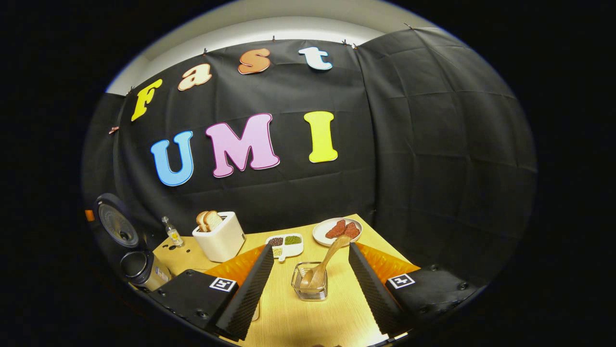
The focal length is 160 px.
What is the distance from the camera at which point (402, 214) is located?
2.695 ft

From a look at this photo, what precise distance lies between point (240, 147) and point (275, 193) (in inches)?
12.97

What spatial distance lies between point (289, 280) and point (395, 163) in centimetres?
88.4

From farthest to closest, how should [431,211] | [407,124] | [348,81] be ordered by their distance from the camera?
1. [348,81]
2. [407,124]
3. [431,211]

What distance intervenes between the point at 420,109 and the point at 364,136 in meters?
0.43

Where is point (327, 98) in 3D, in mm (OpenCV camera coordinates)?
(110, -553, 825)

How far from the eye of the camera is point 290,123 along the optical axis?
772mm

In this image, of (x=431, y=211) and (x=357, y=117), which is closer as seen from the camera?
(x=431, y=211)

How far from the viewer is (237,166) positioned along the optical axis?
715 mm

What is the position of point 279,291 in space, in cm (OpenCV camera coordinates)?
(-8.5, 37.0, 32.0)

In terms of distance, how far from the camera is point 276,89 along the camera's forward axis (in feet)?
2.37

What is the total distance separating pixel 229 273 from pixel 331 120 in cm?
91.4

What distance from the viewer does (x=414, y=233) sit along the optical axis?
74.0cm

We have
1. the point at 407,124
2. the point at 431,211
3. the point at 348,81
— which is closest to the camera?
the point at 431,211

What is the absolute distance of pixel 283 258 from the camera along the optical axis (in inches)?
18.48

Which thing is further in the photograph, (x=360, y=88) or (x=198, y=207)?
(x=360, y=88)

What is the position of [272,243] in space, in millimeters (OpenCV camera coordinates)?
(-153, 308, 574)

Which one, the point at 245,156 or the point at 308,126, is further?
the point at 308,126

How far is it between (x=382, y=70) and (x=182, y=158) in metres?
1.44

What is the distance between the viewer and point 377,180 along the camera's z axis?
38.91 inches

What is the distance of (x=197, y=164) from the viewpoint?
0.64 meters

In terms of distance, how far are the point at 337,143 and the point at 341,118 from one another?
187 millimetres

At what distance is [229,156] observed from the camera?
0.70m
